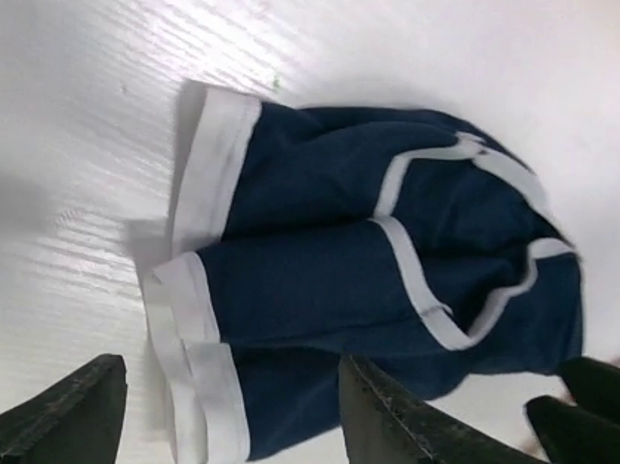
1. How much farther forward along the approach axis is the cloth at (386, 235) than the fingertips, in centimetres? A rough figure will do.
7 cm from the fingertips.
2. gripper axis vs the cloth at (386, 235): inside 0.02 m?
nope
